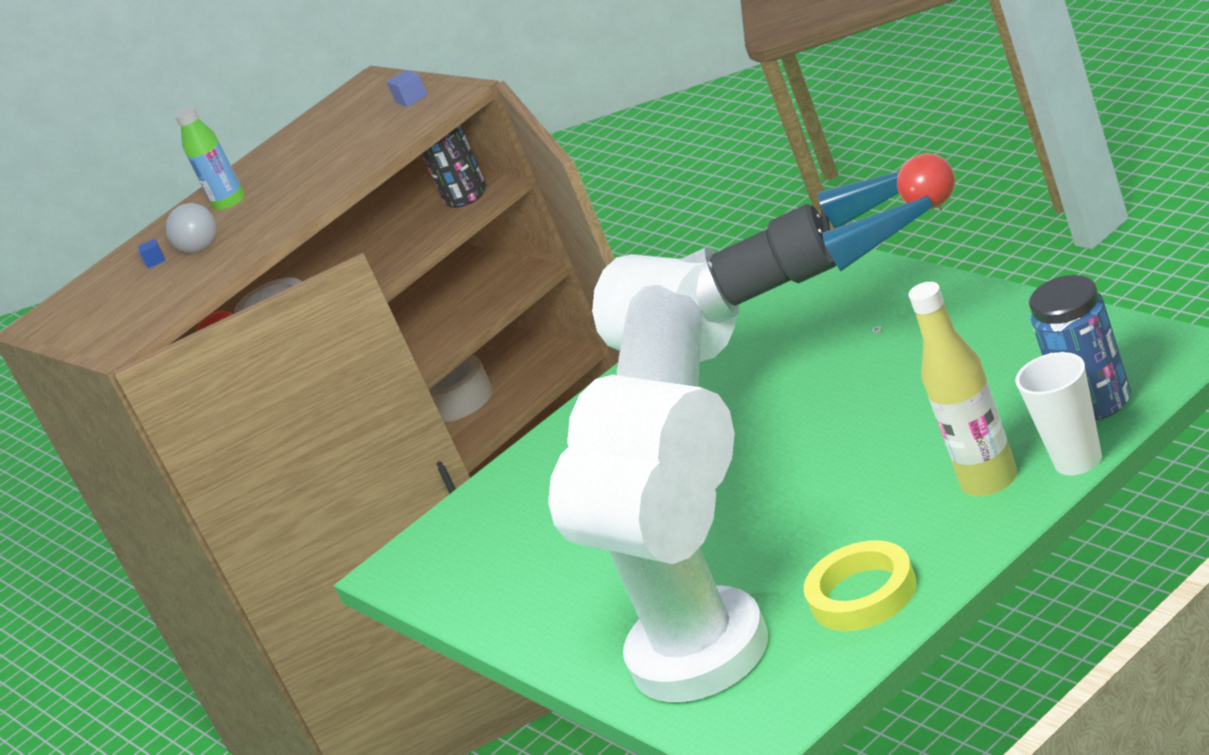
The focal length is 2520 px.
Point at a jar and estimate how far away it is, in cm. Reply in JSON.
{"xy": [1082, 335], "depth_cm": 251.0}
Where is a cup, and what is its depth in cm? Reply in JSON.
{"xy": [1062, 411], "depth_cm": 245.7}
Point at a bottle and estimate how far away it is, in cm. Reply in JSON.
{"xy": [962, 399], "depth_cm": 247.1}
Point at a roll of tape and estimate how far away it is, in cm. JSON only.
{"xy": [866, 606], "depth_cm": 240.9}
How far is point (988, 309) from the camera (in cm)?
282.0
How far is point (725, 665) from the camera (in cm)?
240.5
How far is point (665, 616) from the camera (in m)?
2.403
